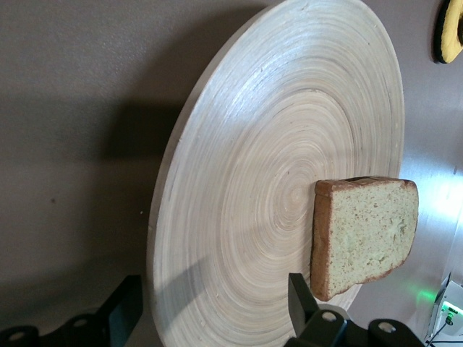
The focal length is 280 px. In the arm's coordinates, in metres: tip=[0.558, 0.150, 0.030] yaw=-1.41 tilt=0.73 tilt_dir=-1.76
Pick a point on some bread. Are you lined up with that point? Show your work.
Bread: at (365, 216)
Spot straight below the gripper: (205, 273)
Error right in the image ≈ 0.179 m
Error up in the image ≈ -0.016 m (measured parallel to the ground, though from here the point appears above the landing spot)
Image right, in the arm's axes = (cos(yaw), sin(yaw)) = (cos(-1.41), sin(-1.41)) = (0.160, -0.987)
Image up, in the arm's axes = (-sin(yaw), cos(yaw)) = (0.987, 0.160)
Move = error right × image right + error up × image up = 0.179 × (0.160, -0.987) + (-0.016) × (0.987, 0.160) = (0.013, -0.179) m
New position = tip + move = (0.558, 0.150) + (0.013, -0.179) = (0.571, -0.029) m
Length of the move = √(0.013² + (-0.179)²) = 0.179 m
Lined up (within 0.02 m)? 0.179 ≥ 0.02, so no
